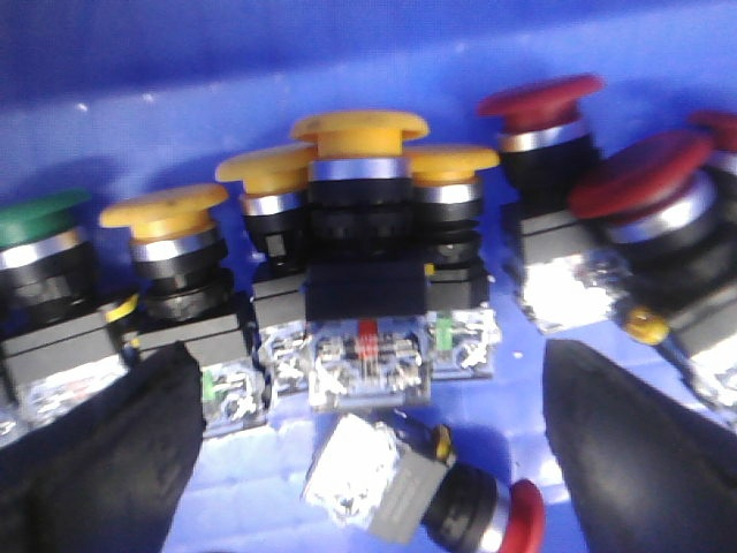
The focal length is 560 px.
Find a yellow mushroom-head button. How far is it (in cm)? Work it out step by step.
Position in the image: (366, 133)
Edge pixels: (291, 136), (427, 131)
Size in the image = √((427 - 291)² + (136 - 131)²) = 136 px
Actual size ≈ 3.7 cm
Depth = focal length · actual size / size in the image = 560 · 3.7 / 136 = 15.2 cm
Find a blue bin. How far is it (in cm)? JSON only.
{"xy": [127, 97], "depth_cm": 19.6}
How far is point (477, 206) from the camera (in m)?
0.174
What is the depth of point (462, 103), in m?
0.197
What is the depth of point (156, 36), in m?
0.193
